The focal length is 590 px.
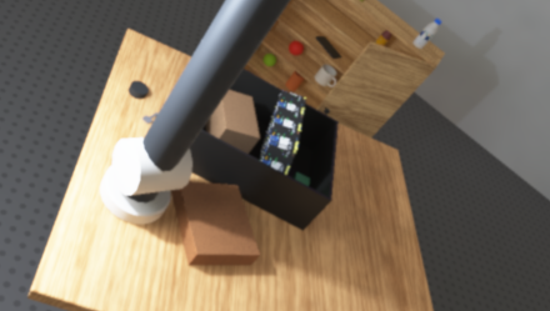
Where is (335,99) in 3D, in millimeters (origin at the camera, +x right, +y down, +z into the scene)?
(275, -257, 2696)

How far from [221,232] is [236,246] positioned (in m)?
0.041

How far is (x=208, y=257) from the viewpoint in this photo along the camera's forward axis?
1.152 metres

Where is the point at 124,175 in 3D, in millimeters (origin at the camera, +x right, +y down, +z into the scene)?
(-283, 38, 1093)

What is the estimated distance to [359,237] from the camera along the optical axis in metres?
1.474

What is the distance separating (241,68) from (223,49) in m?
0.055

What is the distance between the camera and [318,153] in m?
1.547

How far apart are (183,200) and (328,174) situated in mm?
373

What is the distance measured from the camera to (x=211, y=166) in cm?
129.9

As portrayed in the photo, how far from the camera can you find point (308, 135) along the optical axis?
1577 mm

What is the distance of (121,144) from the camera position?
3.584 feet

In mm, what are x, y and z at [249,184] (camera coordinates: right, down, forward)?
(-58, 64, 1316)

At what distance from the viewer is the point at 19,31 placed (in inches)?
101.72

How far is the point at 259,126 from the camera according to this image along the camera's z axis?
1.554m

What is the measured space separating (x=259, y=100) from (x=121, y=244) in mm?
581

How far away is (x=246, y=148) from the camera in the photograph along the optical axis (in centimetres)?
138.8
